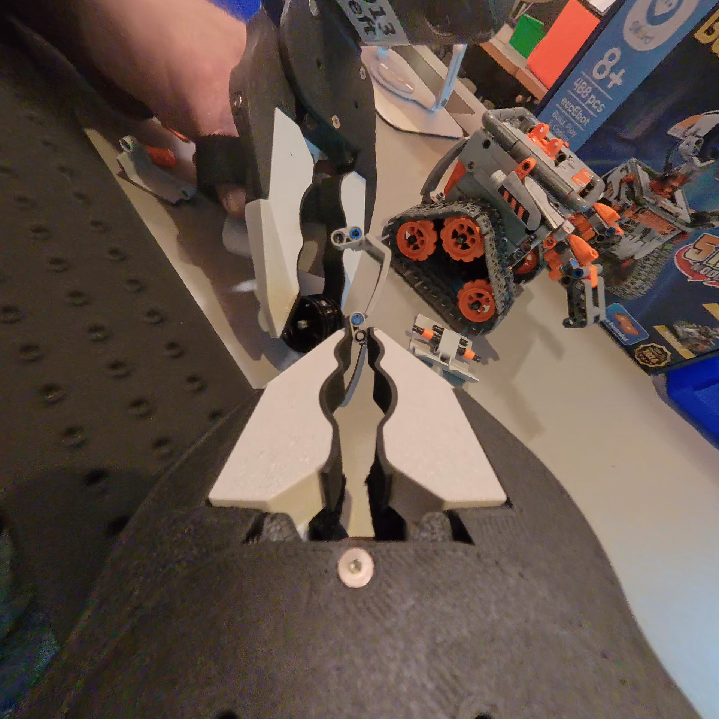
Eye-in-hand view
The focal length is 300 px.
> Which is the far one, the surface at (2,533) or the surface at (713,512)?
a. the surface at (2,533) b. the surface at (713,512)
b
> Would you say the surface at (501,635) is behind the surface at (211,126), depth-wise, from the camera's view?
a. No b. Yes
a
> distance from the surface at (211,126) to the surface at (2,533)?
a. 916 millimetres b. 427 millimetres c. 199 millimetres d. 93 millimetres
c
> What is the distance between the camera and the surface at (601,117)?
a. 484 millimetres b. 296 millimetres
b
